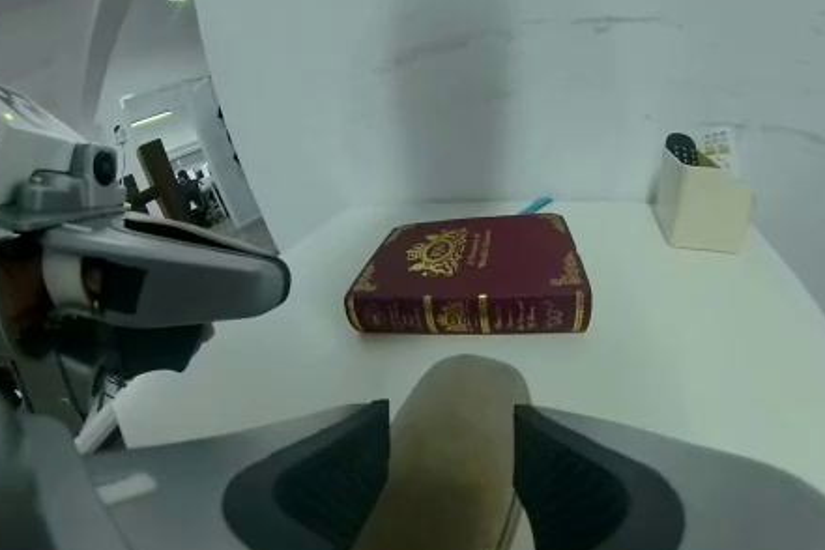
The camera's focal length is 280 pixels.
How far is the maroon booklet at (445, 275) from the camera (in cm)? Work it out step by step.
Physical span ≈ 21.6 cm
Opposite edges: (357, 277), (583, 272)
Apparent span = √((583 − 357)² + (277 − 272)²) = 226 px
Distance from the camera = focal length × physical span / apparent span = 280 × 21.6 / 226 = 26.8 cm
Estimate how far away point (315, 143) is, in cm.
58.7
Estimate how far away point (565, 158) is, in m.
0.43
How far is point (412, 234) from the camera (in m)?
0.35
